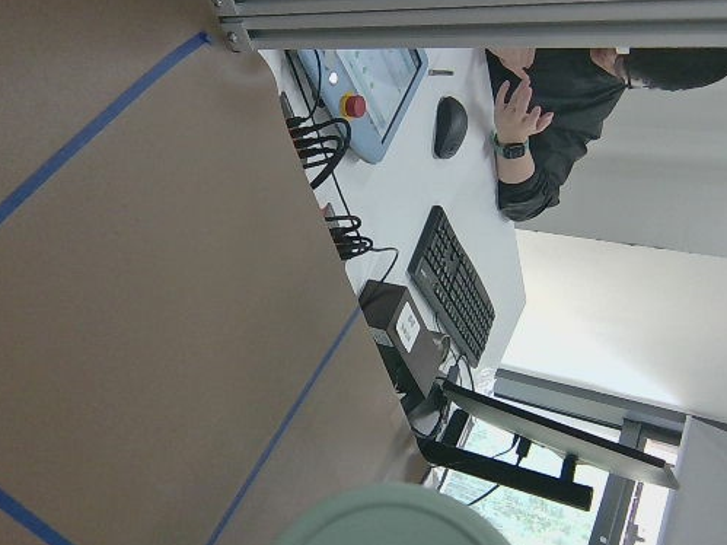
In the real scene, the spot at pixel (203, 44) and the spot at pixel (216, 401) are separated by 0.325 m, point to point.
The spot at pixel (366, 257) lies at roughly 1.050 m from the camera.
The camera's distance to the spot at pixel (563, 118) comes out to 1.503 m.
The spot at pixel (293, 484) lies at roughly 0.785 m from the camera.
